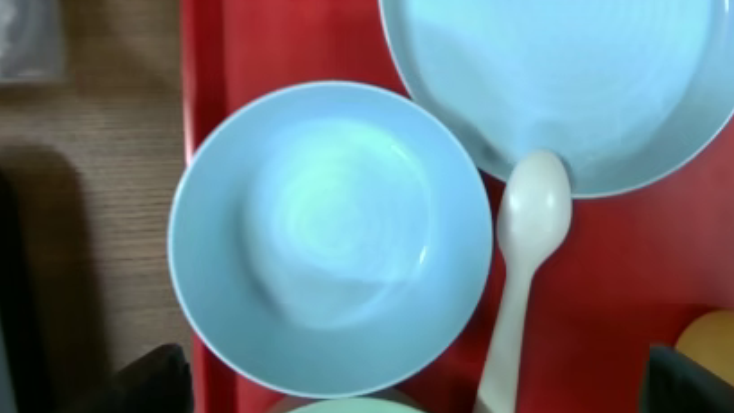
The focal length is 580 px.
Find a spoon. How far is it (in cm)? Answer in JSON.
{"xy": [533, 223], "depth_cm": 25.0}
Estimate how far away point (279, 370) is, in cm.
22.1
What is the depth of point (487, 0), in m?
0.265
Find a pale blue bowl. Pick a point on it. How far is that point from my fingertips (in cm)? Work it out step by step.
Where the fingertips would meet: at (414, 375), depth ≈ 9.5 cm
Pale blue bowl: at (331, 223), depth ≈ 26.0 cm
Ahead = object depth - fingertip depth = 26.0 - 9.5 = 16.5 cm
Right of the fingertips ≈ -3.9 cm
Down from the fingertips ≈ -0.9 cm
Distance = sqrt(ahead^2 + right^2 + down^2) = sqrt(16.5^2 + (-3.9)^2 + (-0.9)^2) = 17.0 cm
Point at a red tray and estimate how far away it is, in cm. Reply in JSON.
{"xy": [681, 248], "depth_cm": 29.5}
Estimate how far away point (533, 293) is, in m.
0.282
